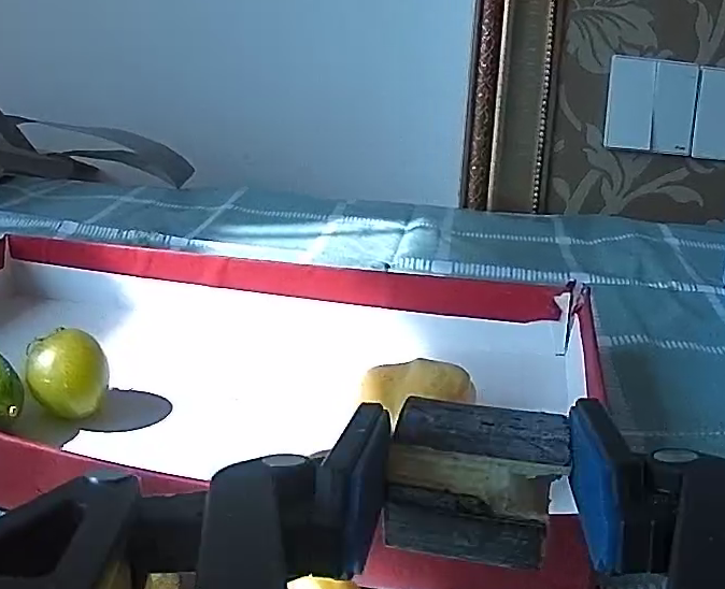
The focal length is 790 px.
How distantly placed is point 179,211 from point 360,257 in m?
0.176

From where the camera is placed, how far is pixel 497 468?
0.125 metres

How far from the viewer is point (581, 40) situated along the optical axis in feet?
2.322

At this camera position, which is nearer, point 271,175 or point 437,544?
point 437,544

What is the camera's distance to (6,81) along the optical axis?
85.4 centimetres

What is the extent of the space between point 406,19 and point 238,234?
311 millimetres

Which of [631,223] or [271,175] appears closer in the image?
[631,223]

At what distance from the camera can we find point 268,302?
0.405 m

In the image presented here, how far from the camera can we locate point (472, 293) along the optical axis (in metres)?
0.395

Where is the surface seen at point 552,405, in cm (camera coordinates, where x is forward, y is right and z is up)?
(33.9, 8.1, -4.9)

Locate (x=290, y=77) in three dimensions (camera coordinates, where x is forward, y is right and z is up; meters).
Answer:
(0.796, -0.075, 0.217)

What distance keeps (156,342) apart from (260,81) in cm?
48.6

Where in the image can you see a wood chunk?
(479,460)

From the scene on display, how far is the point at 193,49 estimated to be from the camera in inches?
31.79

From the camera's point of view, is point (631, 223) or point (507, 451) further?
point (631, 223)

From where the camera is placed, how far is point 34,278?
0.428 m

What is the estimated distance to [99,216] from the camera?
0.603 meters

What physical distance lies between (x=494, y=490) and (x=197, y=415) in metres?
0.216
